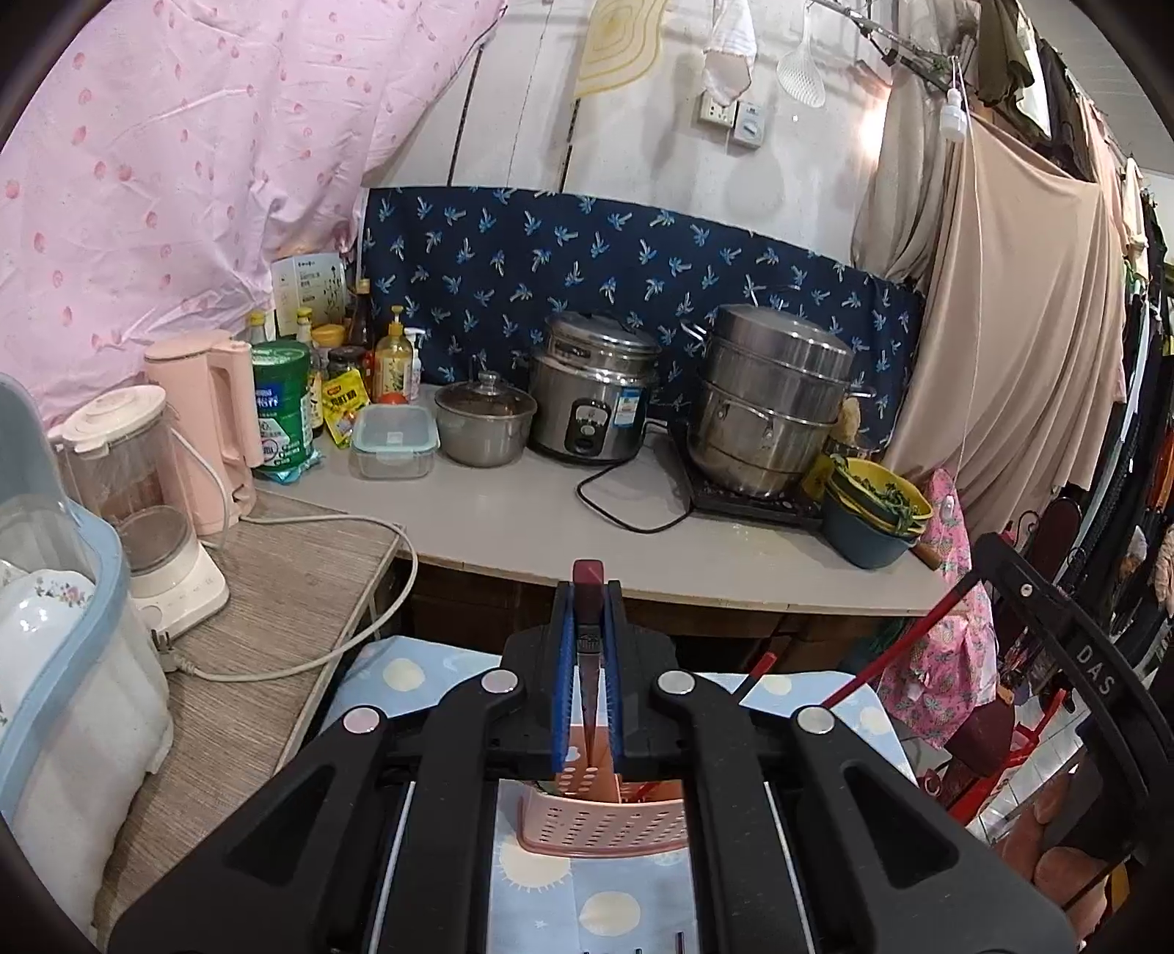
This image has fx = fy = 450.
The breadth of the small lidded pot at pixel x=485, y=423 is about 18 cm.
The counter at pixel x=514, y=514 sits 69 cm from the camera.
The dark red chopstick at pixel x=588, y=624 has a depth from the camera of 12 cm.
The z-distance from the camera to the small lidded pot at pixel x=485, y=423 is 75 cm.
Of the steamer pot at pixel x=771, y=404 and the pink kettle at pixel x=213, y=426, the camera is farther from the steamer pot.
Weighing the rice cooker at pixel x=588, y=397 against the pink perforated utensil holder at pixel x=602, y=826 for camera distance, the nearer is the pink perforated utensil holder.
